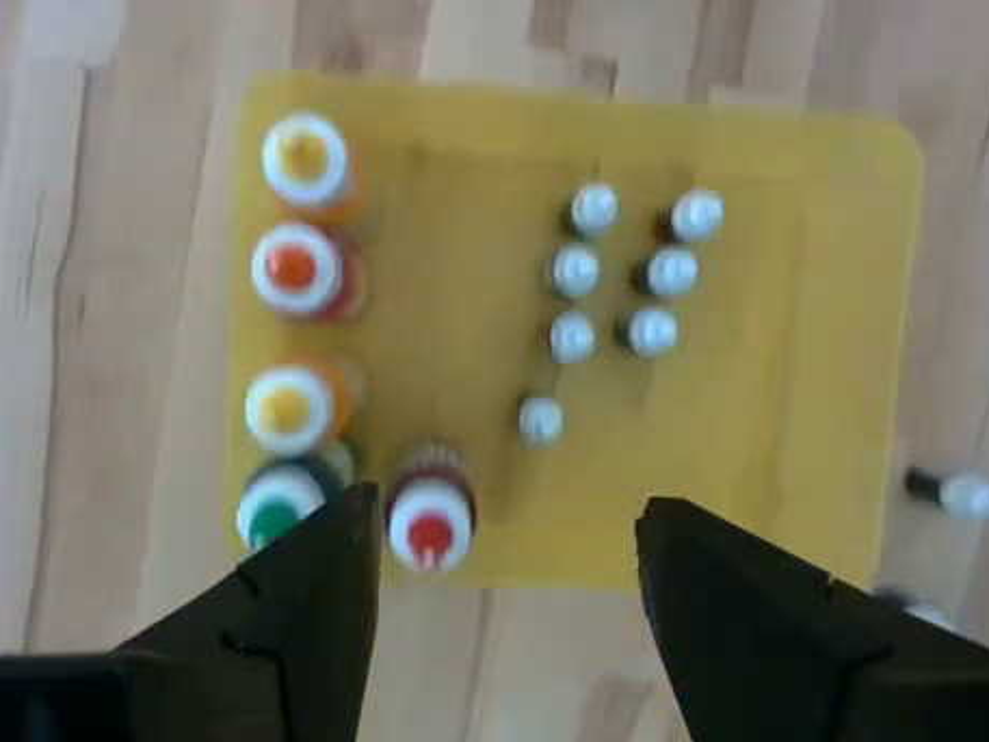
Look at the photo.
With respect to the camera, is the flat yellow tray @ (795, 498) moved farther or closer when it's brought to the food coloring bottles @ (297, 269)?
Options: closer | farther
closer
To place the flat yellow tray @ (795, 498) at the horizontal centre of the image, should we move it left or right?
Options: left | right
left
quick one: does the flat yellow tray @ (795, 498) move right or left to get to the food coloring bottles @ (297, 269)?
Options: right | left
left
Quick check: is the flat yellow tray @ (795, 498) less than 10 cm wide?
Options: No | Yes
No
Image question: is the flat yellow tray @ (795, 498) up or down from the food coloring bottles @ (297, 269)?
Options: up | down
down
